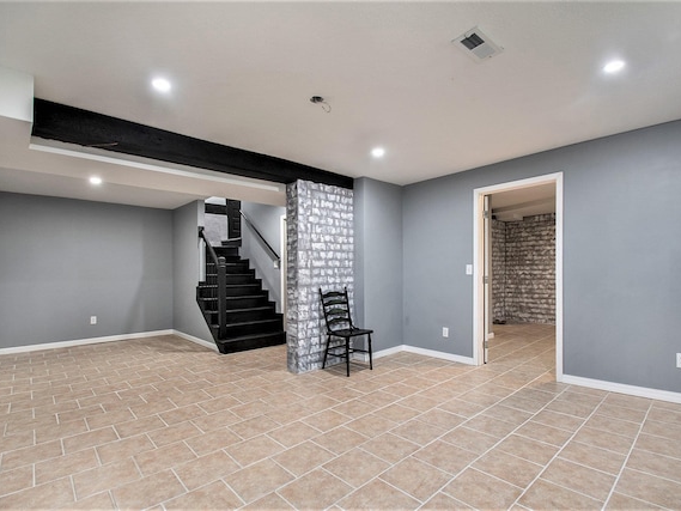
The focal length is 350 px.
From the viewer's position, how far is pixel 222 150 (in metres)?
3.38

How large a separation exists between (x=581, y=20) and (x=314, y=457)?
9.29 feet

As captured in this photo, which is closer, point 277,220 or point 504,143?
point 504,143

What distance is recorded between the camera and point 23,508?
5.93ft

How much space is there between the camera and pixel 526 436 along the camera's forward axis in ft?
8.20

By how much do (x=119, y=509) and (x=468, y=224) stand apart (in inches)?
161

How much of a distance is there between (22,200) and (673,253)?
314 inches

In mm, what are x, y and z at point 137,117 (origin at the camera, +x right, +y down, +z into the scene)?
(-1589, -1075, 2760)

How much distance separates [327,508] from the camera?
70.0 inches

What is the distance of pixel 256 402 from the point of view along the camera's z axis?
10.5 feet

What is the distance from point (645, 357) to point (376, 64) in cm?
338

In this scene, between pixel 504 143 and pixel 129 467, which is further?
pixel 504 143

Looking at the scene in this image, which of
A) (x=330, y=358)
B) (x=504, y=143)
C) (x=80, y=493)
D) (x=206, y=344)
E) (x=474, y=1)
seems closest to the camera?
(x=474, y=1)

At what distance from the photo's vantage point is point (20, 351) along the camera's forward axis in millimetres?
5230

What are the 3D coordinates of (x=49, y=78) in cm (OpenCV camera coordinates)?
(-179, -109, 218)

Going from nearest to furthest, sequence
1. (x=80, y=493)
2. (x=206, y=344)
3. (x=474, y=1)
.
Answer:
(x=474, y=1) < (x=80, y=493) < (x=206, y=344)

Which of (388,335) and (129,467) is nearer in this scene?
(129,467)

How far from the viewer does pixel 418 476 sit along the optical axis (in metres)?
2.03

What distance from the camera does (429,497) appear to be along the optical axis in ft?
6.07

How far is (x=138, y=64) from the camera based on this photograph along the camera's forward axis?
204 centimetres

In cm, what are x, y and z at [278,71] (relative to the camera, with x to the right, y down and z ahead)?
(-38, -111, 213)

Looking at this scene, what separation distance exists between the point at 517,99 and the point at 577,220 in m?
1.66

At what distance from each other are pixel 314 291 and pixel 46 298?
4419 mm
